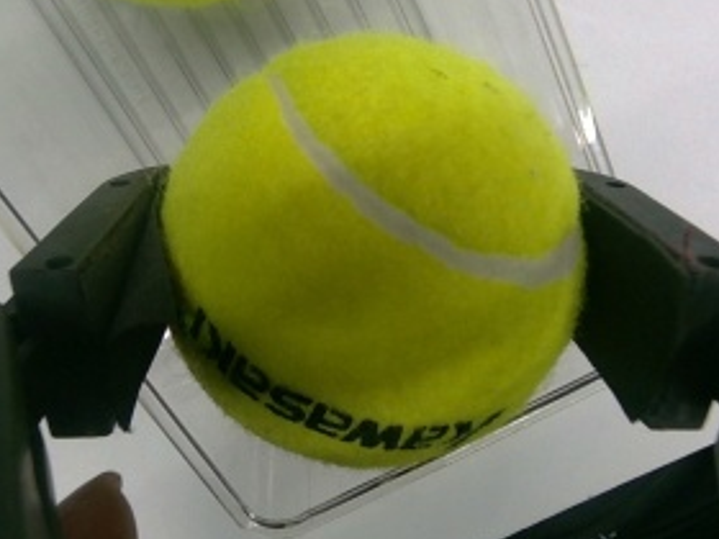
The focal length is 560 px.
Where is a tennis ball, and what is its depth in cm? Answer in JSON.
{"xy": [368, 211], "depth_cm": 7.5}
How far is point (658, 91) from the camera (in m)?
0.172
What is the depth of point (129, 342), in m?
0.081
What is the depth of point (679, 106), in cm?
17.4
